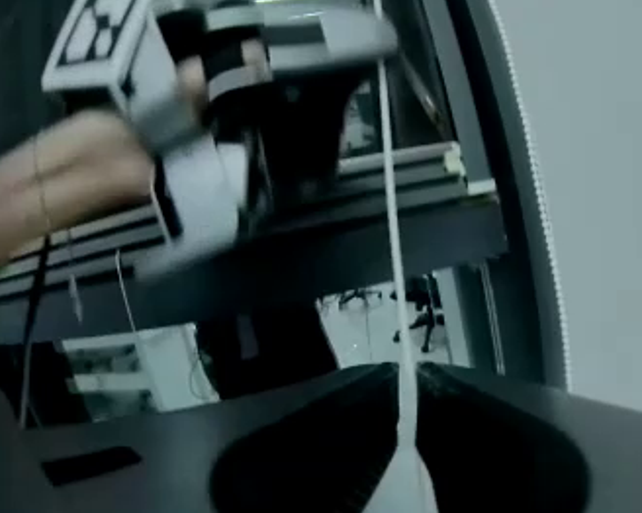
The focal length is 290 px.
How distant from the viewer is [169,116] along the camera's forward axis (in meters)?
0.125

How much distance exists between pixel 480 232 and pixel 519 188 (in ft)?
0.217

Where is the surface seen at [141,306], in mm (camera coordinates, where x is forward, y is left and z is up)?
(326, 201, -57)

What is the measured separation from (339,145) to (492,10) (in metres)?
0.260

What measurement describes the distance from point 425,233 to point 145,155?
0.254m

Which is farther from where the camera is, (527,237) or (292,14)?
(527,237)

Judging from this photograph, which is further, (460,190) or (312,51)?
(460,190)

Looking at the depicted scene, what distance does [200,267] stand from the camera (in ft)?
1.048

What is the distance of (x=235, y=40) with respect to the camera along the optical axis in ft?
0.420

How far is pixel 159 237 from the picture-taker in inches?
12.31

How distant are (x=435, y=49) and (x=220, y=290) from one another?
351 millimetres

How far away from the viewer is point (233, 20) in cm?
12.4

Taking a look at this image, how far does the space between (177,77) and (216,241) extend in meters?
0.077

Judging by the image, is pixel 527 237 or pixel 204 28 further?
pixel 527 237

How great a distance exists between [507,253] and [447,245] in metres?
0.078

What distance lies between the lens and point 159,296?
32.4 centimetres

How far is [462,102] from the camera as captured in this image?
0.857ft

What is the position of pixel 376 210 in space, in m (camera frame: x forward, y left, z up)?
(0.285, -0.054, 0.045)

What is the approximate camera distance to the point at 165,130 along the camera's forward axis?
0.423 feet

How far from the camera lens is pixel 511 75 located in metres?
0.226

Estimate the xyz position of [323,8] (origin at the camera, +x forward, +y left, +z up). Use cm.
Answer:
(12.8, 0.6, 13.0)
